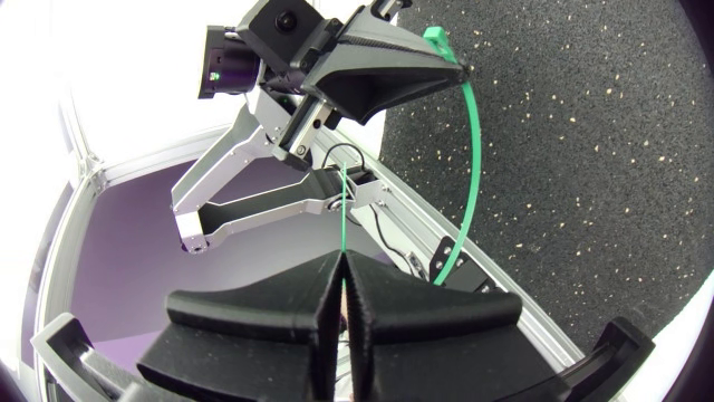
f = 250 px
Does the gap between the lens and the point at [504, 99] exceed 140 mm?
yes

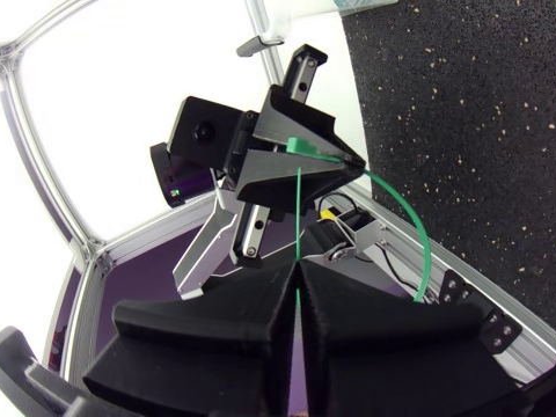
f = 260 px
Does the gap between the lens and the point at [483, 351] exceed 70 mm?
no

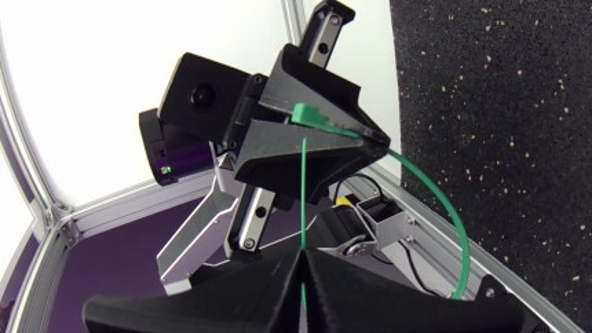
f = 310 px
Does the gap between the lens and the point at [182, 158] exceed 500 mm?
no

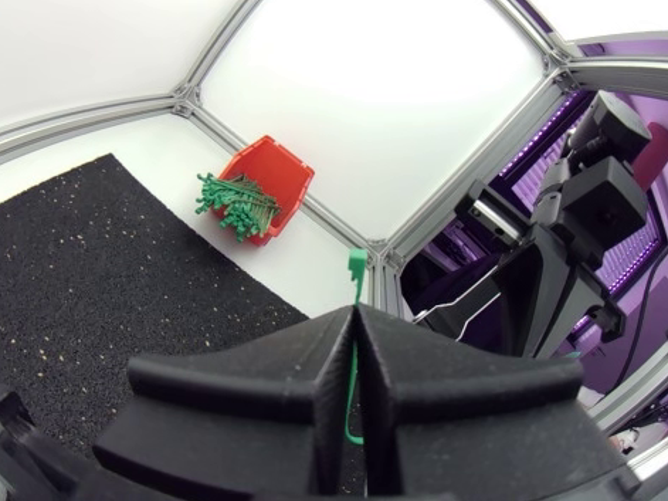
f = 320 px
Does the gap between the lens and the point at [282, 388] exceed 20 mm?
yes

